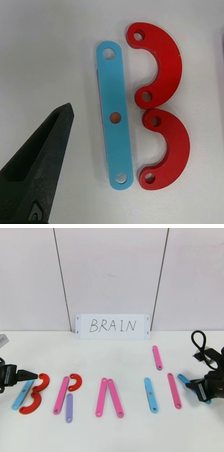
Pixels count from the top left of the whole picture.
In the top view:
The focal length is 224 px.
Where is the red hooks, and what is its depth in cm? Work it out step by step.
Position in the image: (164, 66)
Edge pixels: (150, 23), (161, 104)
Size in the image = sqrt((161 - 150)^2 + (104 - 23)^2) = 82 px
Physical size ≈ 6.8 cm
Depth = focal length * physical size / size in the image = 224 * 6.8 / 82 = 18.6 cm
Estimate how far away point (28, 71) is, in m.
0.171
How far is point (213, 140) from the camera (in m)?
0.217
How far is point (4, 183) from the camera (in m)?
0.070
